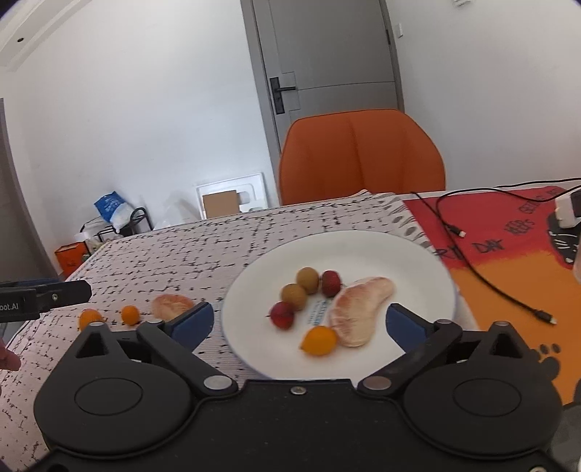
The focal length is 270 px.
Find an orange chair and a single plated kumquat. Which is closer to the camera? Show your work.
Orange chair: at (360, 156), depth ≈ 75.2 cm
Single plated kumquat: at (320, 340), depth ≈ 20.0 cm
Comparison: 20.0 < 75.2
Answer: single plated kumquat
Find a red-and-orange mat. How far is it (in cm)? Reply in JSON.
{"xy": [508, 276], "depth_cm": 24.4}
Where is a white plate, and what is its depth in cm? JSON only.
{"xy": [381, 254], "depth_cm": 28.3}
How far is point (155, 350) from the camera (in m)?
0.067
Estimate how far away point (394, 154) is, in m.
0.726
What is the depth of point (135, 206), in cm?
179.8
